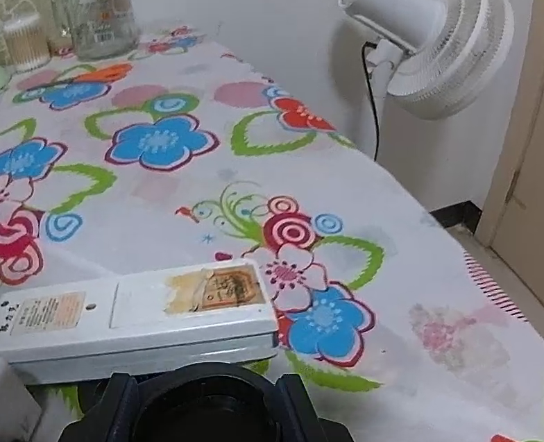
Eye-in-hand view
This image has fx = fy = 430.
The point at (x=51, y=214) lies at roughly 23.3cm from the camera.
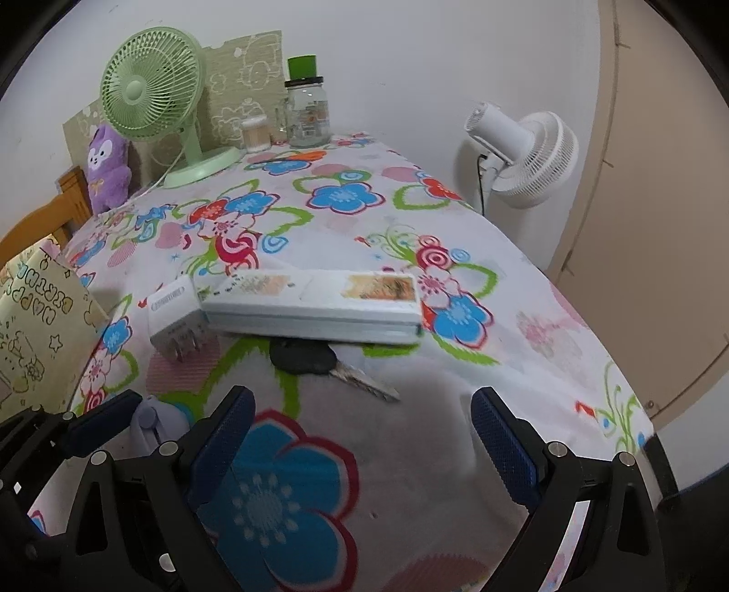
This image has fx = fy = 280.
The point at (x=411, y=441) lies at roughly 11.4cm from the camera.
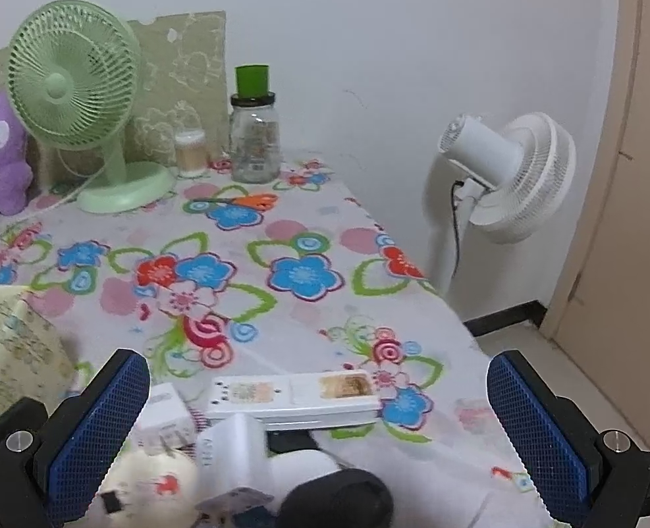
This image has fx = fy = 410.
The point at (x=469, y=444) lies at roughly 26.4cm from the camera.
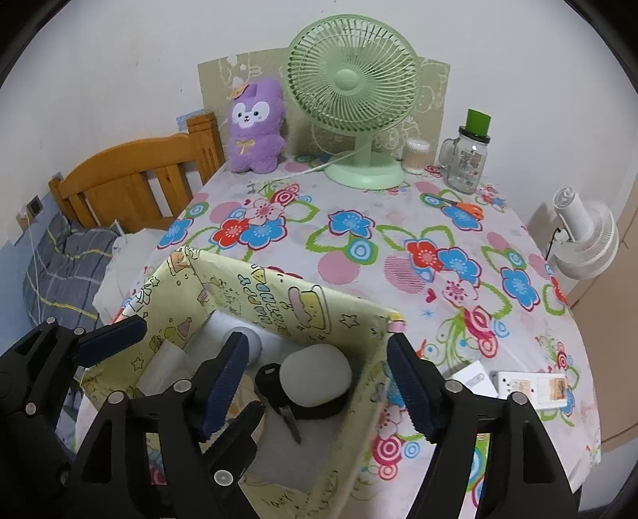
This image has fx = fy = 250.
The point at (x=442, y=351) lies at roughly 22.9cm from the camera.
